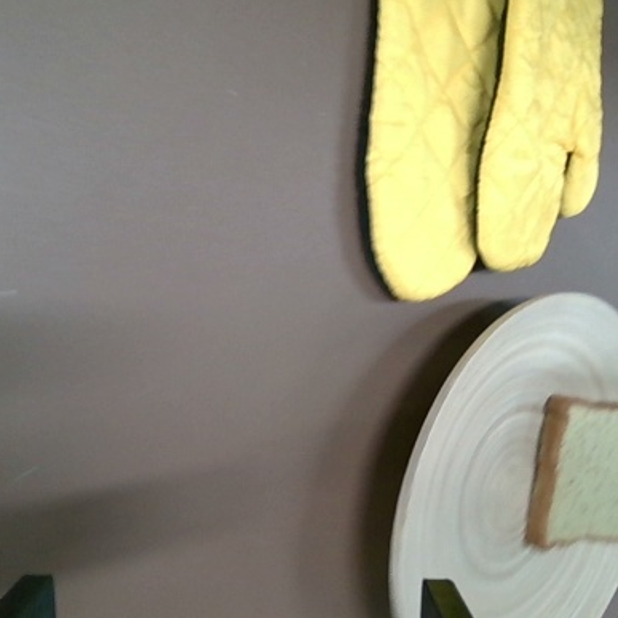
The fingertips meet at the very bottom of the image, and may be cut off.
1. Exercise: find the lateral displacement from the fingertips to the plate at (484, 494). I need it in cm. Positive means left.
-15.1
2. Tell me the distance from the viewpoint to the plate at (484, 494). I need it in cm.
42.5
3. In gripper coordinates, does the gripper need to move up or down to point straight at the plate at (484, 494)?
down
